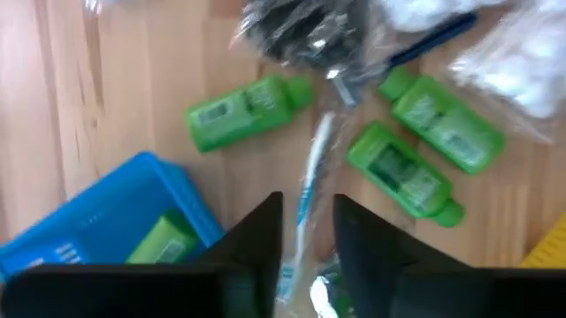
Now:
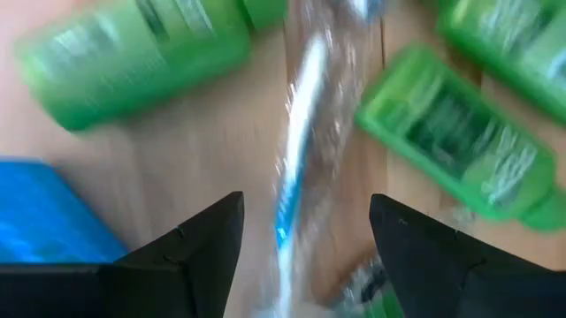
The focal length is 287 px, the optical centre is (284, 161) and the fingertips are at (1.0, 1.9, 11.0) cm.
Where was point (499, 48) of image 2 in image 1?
[419, 127]
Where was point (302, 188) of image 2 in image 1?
[313, 191]
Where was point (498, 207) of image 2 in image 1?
[419, 210]
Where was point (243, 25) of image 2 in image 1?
[287, 107]
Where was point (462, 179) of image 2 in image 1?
[398, 193]
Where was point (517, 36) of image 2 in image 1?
[427, 122]
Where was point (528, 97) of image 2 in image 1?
[442, 154]
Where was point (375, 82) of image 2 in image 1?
[355, 139]
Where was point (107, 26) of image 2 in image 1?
[228, 107]
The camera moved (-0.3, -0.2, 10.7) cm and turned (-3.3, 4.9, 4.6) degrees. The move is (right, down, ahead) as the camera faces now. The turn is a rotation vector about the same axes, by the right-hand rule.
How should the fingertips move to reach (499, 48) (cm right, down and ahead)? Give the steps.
Same point in image 1: (419, 127)
Lens distortion: small
Without the rotation = (419, 127) rotated by (3.3, -4.9, -4.6) degrees = (388, 102)
Parallax in x = 388 - 499 = -111 px
Pixels from centre = 388 - 284 = 104 px
Depth = (focal length · move right - pixels from centre · move ahead) / parallax = (287 · (-0.3) - 104 · 10.7) / (-111) = (-86.1 - 1112.8) / (-111) = -1198.9 / (-111) = 10.8 cm
Right of the camera = (x - centre x) · depth / focal length = (499 - 284) · 10.8 / 287 = 8.1 cm
Down from the camera = (y - centre y) · depth / focal length = (48 - 161) · 10.8 / 287 = -4.3 cm
Offset = (right, down, depth) - fingertips = (8.1, -4.3, 10.8) - (1.0, 1.9, 11.0) = (7.1, -6.2, -0.2) cm
Between the fingers? no
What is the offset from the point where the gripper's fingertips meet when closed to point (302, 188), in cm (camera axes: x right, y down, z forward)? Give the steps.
Same point in image 1: (313, 191)
Lens distortion: small, but there's too little parallax to triangulate reliably
Estimated depth ≈ 13.5 cm
Right of the camera = (x - centre x) · depth / focal length = (302 - 284) · 13.5 / 287 = 0.8 cm
Down from the camera = (y - centre y) · depth / focal length = (188 - 161) · 13.5 / 287 = 1.3 cm
Offset = (right, down, depth) - fingertips = (0.8, 1.3, 13.5) - (1.0, 1.9, 11.0) = (-0.2, -0.6, 2.5) cm
Between the fingers? no
